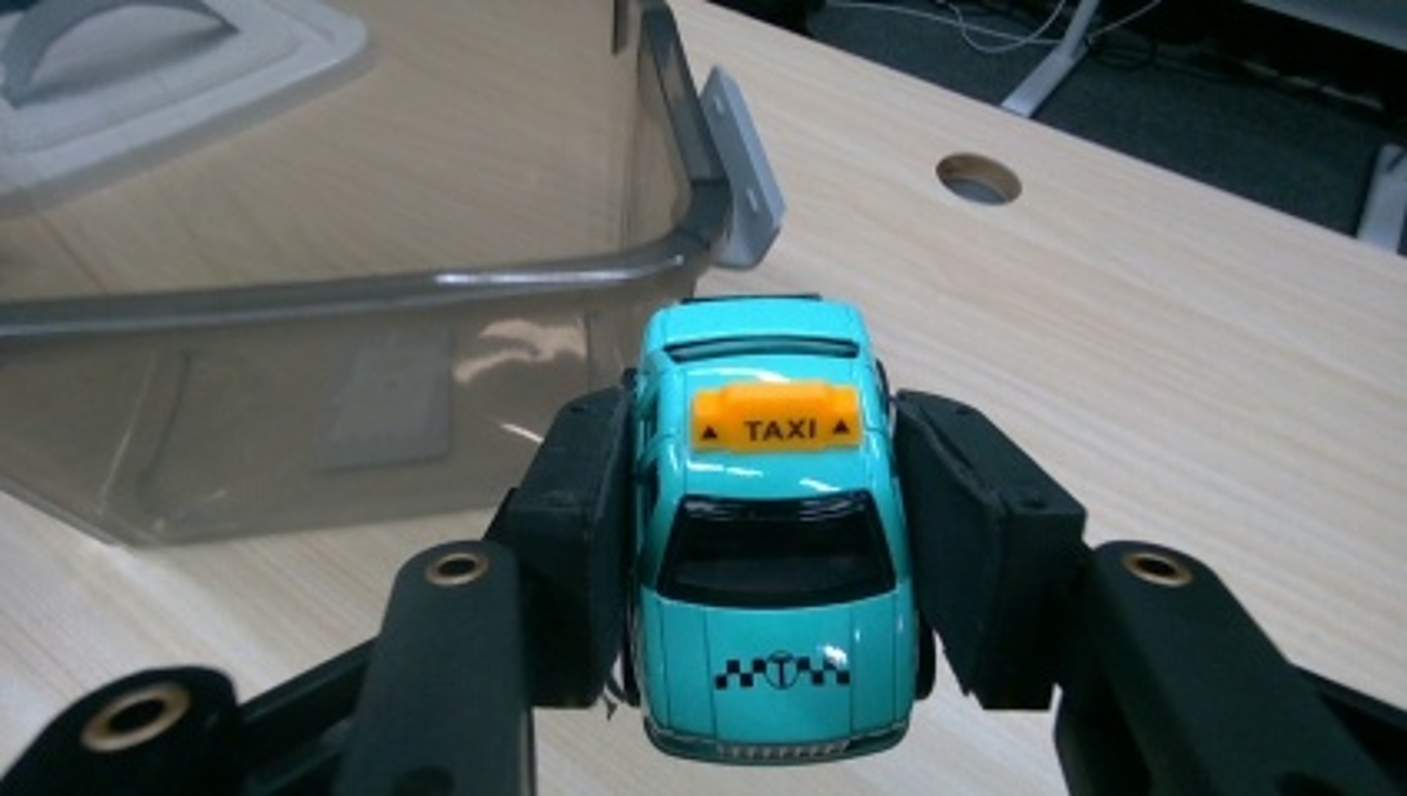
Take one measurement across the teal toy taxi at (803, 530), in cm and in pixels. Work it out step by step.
Physical size ≈ 3.1 cm
Edges: (635, 530), (904, 530)
Size in the image = 904 - 635 = 269 px
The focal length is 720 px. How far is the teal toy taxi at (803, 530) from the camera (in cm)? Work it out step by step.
Distance from the camera = focal length · physical size / size in the image = 720 · 3.1 / 269 = 8.3 cm
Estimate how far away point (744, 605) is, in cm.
8.0
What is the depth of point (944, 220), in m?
0.394
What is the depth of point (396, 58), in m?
0.454
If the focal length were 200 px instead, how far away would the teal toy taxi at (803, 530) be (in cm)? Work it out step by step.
Distance from the camera = focal length · physical size / size in the image = 200 · 3.1 / 269 = 2.3 cm
